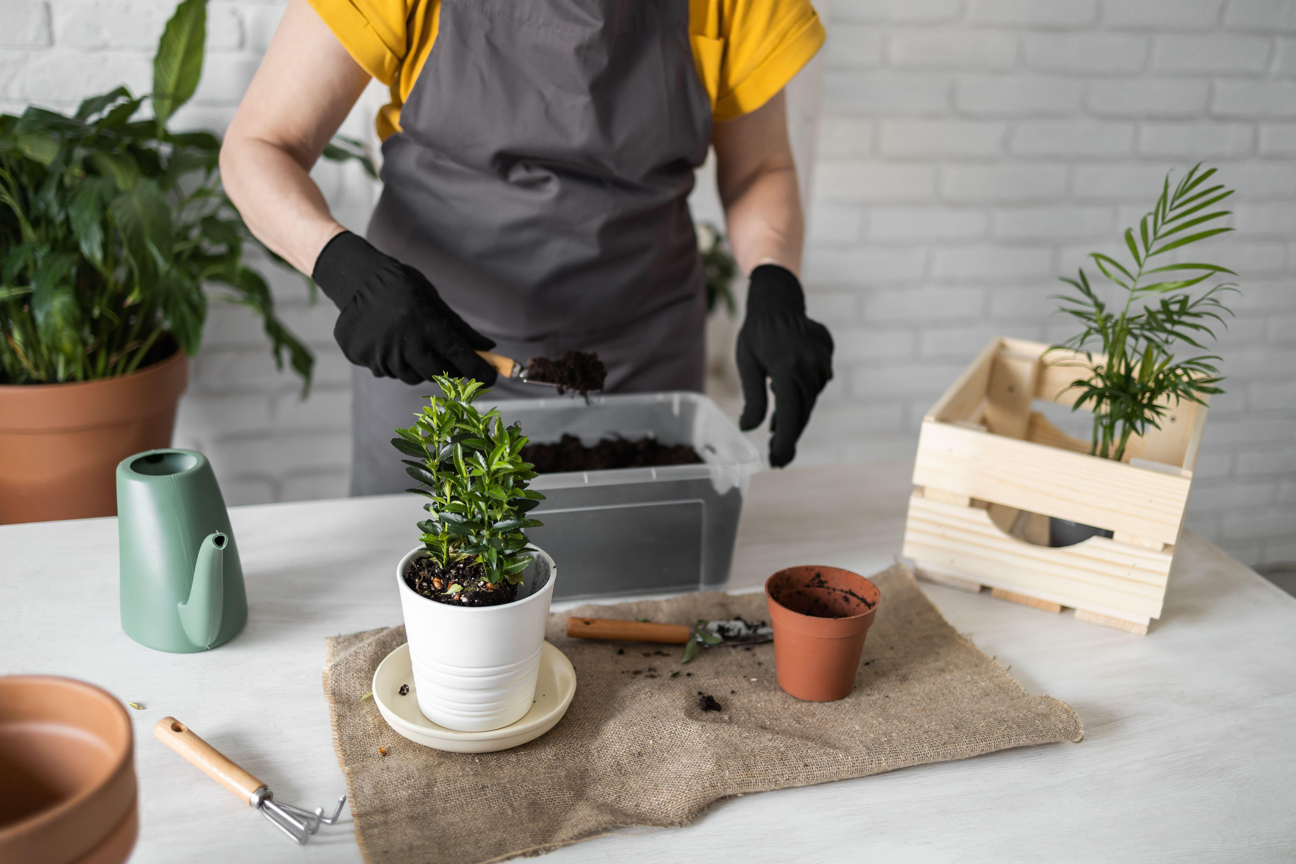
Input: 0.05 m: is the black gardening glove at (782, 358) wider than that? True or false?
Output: true
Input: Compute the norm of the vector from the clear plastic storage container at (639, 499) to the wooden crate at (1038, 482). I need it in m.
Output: around 0.4 m
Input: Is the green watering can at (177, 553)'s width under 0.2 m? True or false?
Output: true
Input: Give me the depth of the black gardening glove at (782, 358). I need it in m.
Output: around 1.4 m
